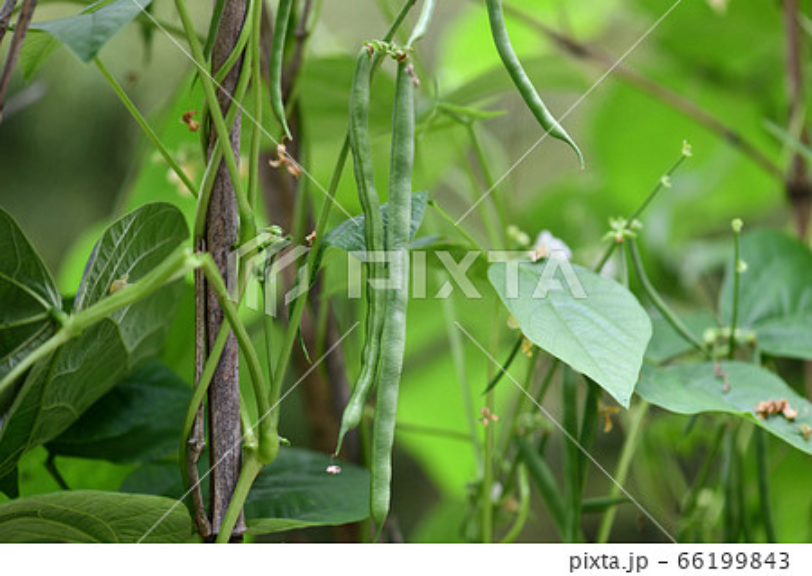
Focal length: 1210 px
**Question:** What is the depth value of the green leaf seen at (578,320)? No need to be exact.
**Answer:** Approximately 18 inches.

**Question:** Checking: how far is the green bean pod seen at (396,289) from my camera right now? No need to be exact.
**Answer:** Looks like 17 inches.

